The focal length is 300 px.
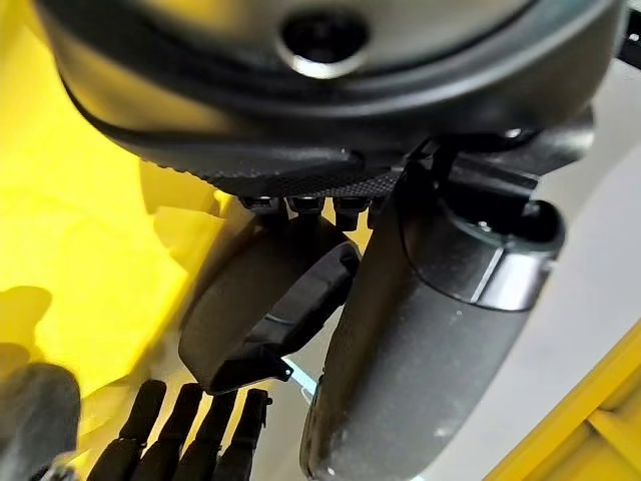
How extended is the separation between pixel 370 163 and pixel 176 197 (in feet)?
0.325

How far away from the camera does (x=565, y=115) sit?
0.053m

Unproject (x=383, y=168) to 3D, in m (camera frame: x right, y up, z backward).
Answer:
(0.011, 0.019, -0.068)

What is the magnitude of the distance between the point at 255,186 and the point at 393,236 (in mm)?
39

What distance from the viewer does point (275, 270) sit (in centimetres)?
16.3

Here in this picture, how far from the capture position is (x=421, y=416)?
0.245 ft

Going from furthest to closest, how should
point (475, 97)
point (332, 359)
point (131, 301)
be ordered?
point (131, 301) > point (332, 359) > point (475, 97)

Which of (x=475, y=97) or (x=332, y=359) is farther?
(x=332, y=359)

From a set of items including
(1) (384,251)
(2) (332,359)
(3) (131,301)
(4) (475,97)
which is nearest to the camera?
(4) (475,97)

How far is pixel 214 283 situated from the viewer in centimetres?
18.3

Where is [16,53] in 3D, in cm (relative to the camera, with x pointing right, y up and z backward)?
(-7.4, 4.7, -6.8)

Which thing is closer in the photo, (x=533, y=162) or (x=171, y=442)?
(x=533, y=162)

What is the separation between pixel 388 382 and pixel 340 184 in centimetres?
4.9

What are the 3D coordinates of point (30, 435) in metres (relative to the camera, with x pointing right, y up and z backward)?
(-0.116, -0.069, -0.114)

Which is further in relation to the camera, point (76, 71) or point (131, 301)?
point (131, 301)

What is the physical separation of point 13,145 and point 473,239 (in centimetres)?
11.4

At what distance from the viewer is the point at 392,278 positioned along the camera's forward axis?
6.5 centimetres

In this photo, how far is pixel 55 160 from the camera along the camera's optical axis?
87 millimetres

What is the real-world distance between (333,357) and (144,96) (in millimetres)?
75

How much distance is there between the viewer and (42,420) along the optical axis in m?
0.118

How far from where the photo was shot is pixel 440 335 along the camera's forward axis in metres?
0.064

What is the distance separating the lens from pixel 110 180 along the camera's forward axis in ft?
0.339
